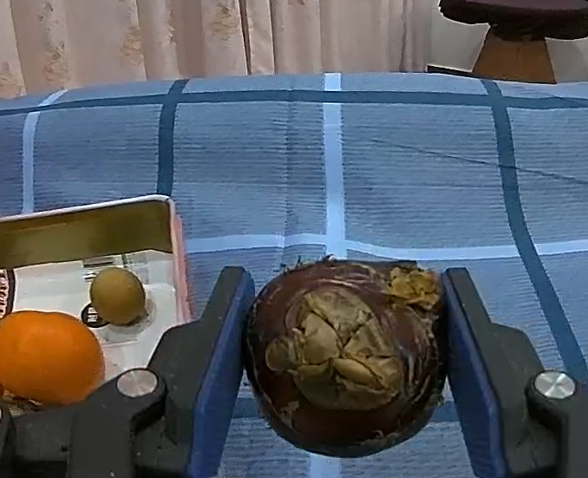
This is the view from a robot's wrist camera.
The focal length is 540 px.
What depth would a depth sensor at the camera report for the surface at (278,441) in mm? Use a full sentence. Seen from the camera, the surface at (278,441) lies at a depth of 190 millimeters.
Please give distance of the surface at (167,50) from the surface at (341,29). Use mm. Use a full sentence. The segment joining the surface at (167,50) and the surface at (341,29) has a length of 845 millimeters.
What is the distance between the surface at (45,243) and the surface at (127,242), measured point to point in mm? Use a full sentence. The 3D distance between the surface at (45,243) and the surface at (127,242) comes to 45 millimeters.
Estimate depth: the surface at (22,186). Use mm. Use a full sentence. The z-distance from the camera to the surface at (22,186) is 336 millimeters.
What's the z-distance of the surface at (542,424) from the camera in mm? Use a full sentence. Measured from the camera, the surface at (542,424) is 72 millimeters away.
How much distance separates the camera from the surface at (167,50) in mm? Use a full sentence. From where the picture was taken, the surface at (167,50) is about 1244 millimeters away.
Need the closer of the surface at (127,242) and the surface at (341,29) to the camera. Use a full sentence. Of the surface at (341,29) and the surface at (127,242), the one nearer the lens is the surface at (127,242).
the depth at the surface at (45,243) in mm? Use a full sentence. Looking through the camera, the surface at (45,243) is about 259 millimeters away.
